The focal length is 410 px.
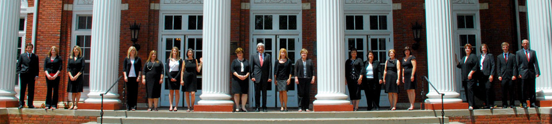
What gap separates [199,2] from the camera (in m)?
12.6

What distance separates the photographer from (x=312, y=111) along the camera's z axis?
28.5 feet

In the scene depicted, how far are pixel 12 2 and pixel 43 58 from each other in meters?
2.65

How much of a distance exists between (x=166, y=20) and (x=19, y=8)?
387 centimetres

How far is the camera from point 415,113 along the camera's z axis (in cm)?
871

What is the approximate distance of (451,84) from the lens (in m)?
9.30

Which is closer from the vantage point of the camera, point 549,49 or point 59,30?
point 549,49

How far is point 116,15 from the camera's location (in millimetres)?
9820

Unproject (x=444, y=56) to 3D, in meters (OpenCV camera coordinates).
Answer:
(3.83, -0.12, 9.24)

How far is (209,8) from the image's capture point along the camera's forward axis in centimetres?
920

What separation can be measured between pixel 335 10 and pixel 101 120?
545 cm

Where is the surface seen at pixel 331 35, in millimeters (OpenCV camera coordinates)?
(1230, -594, 9078)

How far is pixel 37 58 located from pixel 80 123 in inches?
85.8

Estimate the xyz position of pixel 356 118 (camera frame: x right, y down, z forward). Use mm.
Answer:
(1624, 1154, 8273)

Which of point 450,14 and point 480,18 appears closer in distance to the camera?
point 450,14

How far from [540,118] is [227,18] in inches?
293

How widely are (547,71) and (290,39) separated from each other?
6652 millimetres

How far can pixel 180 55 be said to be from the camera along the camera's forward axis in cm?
1247

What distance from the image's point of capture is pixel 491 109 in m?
9.02

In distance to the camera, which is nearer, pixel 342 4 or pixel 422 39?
pixel 342 4

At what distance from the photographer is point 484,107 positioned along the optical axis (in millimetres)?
9281
